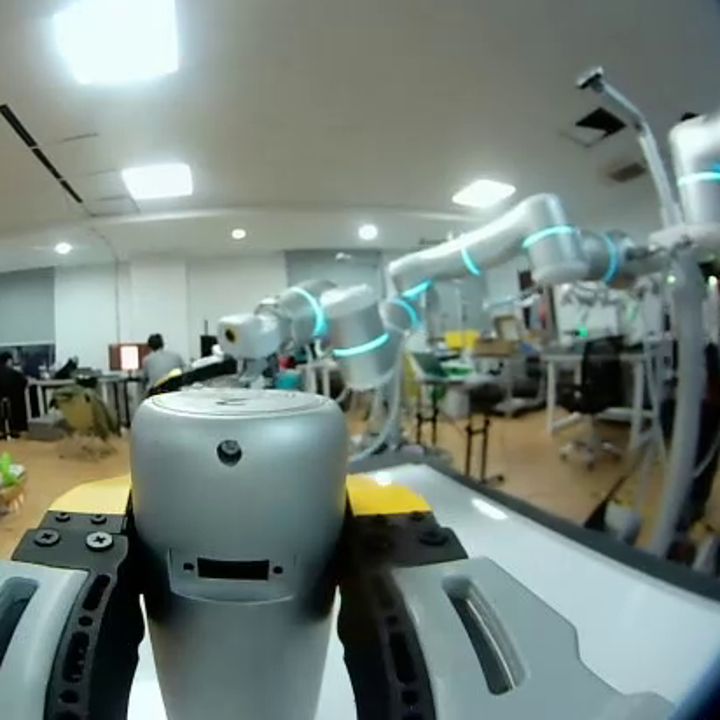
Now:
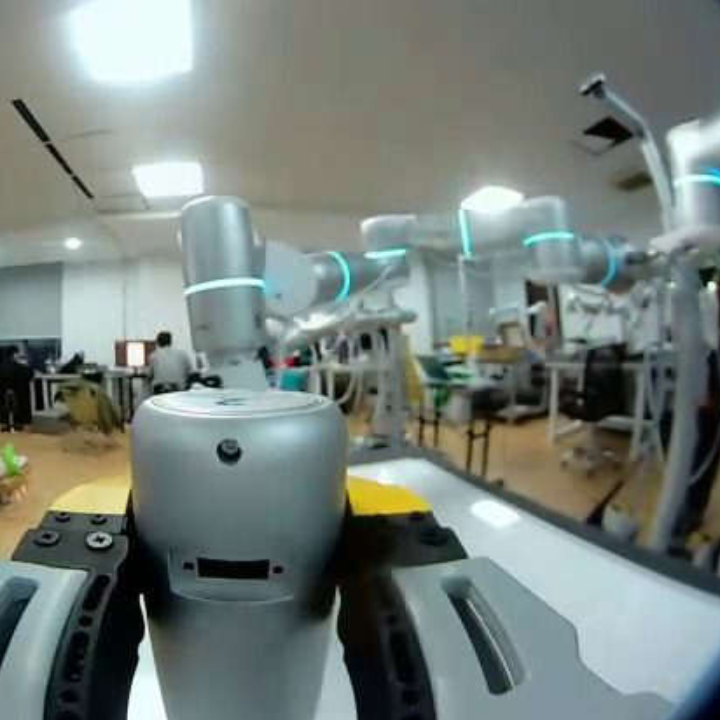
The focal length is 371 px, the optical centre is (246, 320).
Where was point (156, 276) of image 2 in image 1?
[148, 279]
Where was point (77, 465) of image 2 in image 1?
[74, 472]
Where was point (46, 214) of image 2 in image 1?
[35, 219]
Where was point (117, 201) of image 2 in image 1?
[107, 205]
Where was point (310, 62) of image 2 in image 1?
[298, 59]
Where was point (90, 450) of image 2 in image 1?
[86, 455]
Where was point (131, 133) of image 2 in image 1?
[120, 136]
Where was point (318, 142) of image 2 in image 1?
[308, 140]
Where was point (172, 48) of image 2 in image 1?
[159, 48]
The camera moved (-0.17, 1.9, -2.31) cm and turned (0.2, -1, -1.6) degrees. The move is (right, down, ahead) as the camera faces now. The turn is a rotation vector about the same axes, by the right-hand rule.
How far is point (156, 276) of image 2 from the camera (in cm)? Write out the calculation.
Match in image 1: (148, 279)
Lens distortion: small
With the camera's turn undone = (148, 279) rotated by (-0.2, 1, 1.6) degrees = (156, 278)
Parallax in y = 278 − 276 = 2 px, too small to triangulate
Depth ≈ 510.1 cm
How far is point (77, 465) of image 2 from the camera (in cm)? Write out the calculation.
Match in image 1: (74, 472)
Lens distortion: too large to triangulate
Depth ≈ 293.8 cm
